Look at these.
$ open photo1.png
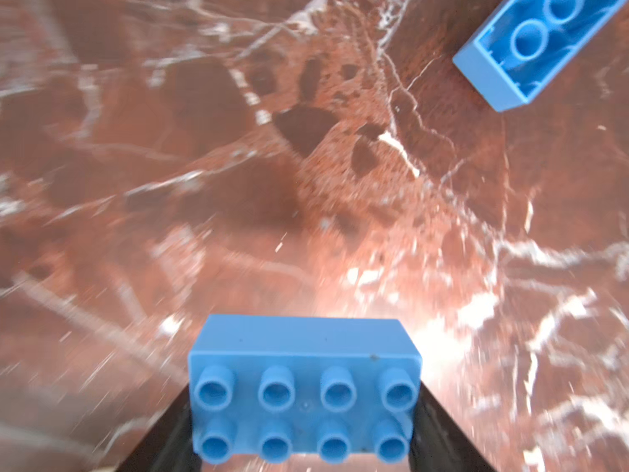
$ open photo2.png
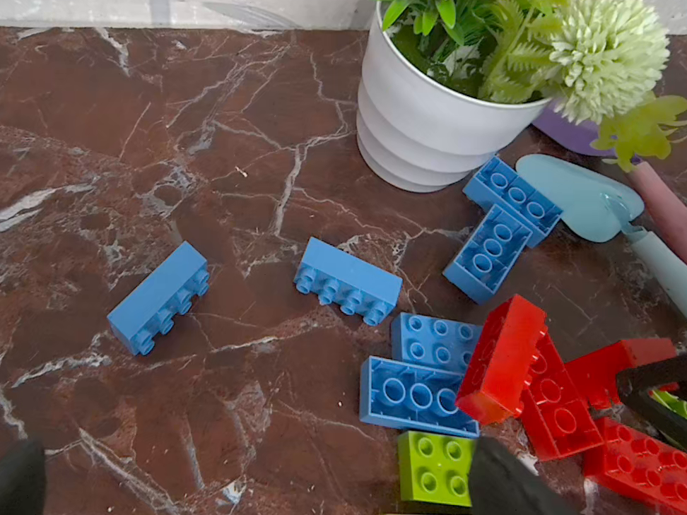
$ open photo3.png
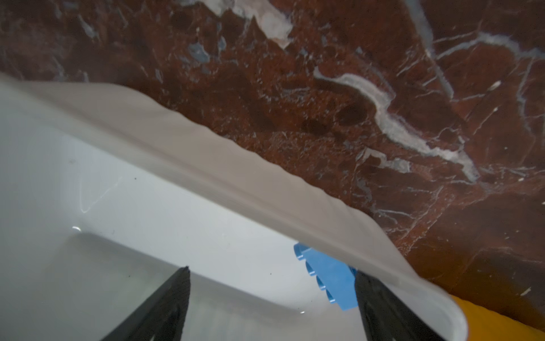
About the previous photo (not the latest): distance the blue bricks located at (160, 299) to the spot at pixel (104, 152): 0.14 meters.
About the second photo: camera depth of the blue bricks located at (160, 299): 0.27 meters.
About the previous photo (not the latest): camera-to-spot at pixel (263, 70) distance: 0.41 meters.
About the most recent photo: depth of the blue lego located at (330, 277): 0.12 meters.
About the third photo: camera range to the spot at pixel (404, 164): 0.12 meters.
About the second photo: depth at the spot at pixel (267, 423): 0.29 meters.
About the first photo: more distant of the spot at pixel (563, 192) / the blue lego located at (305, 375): The spot at pixel (563, 192).
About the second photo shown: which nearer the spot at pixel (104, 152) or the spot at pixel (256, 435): The spot at pixel (256, 435).
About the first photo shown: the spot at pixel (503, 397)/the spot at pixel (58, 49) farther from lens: The spot at pixel (503, 397).
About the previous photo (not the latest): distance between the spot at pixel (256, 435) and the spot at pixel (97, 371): 0.10 meters.
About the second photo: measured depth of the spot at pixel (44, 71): 0.35 meters.
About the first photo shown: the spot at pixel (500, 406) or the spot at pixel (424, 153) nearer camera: The spot at pixel (424, 153).
